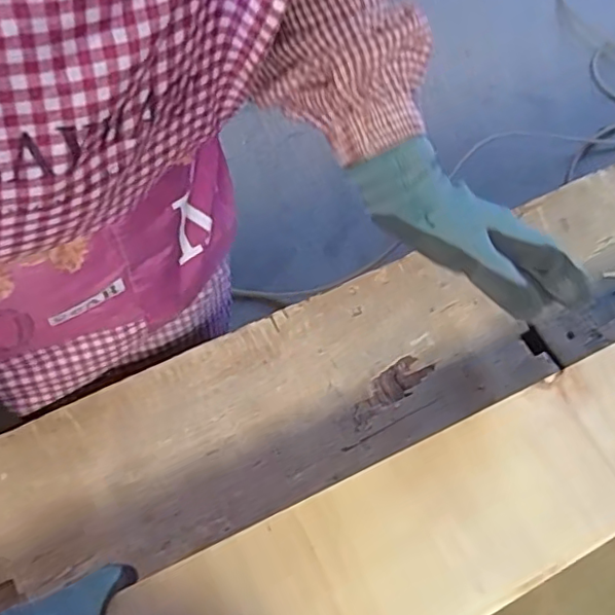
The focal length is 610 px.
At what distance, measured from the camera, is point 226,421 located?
0.521 m

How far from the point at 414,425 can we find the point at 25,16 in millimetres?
404

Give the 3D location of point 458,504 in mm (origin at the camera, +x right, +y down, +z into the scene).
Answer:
(101, 132, 396)

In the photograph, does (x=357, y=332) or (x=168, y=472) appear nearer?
(x=168, y=472)

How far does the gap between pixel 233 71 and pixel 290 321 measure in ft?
0.909

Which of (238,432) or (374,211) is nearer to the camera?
(374,211)

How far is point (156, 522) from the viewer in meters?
0.484

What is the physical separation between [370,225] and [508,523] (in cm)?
99.2

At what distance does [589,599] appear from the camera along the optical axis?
1.462 feet

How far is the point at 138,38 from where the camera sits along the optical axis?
23.6 cm

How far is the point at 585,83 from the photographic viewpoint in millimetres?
1578

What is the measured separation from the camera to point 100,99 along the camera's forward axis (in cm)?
23.9

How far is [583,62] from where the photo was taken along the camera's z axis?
1603 millimetres

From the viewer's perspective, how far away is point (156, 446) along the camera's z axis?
20.08 inches

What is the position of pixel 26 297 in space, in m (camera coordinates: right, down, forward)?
(-0.169, -0.005, 0.393)

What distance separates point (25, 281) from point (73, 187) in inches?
5.44

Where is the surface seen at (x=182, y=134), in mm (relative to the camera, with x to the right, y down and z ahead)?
(-62, -87, 322)

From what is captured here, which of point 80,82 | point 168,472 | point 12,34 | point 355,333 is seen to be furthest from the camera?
point 355,333

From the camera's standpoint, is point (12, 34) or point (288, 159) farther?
point (288, 159)

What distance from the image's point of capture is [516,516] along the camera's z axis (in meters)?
0.391

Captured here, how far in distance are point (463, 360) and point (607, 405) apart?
5.71 inches

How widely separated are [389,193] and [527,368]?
0.833 feet

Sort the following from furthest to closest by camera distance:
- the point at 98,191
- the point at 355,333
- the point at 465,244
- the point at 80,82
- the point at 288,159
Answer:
the point at 288,159, the point at 355,333, the point at 465,244, the point at 98,191, the point at 80,82
